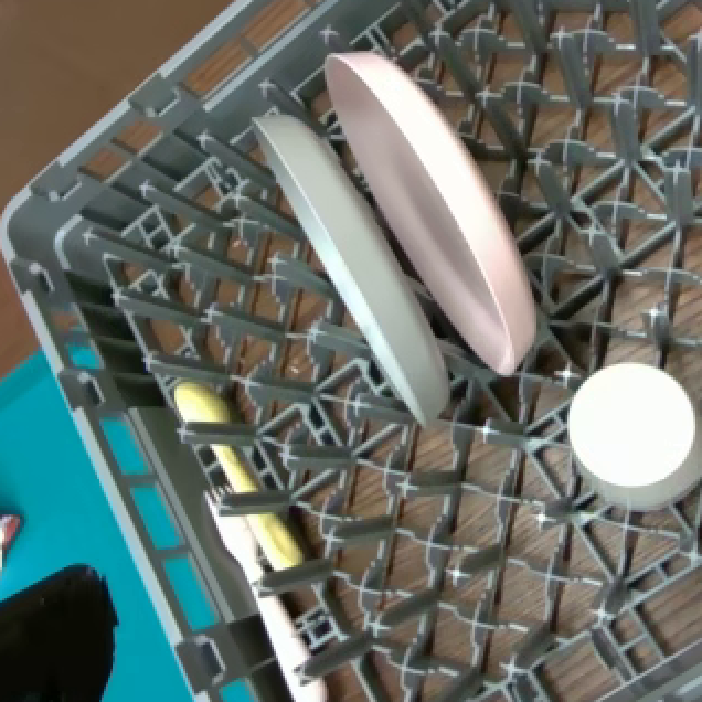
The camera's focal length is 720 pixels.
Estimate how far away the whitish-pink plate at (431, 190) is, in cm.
32.0
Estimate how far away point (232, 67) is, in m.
0.50
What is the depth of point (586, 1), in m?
0.48
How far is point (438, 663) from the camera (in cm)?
43.7
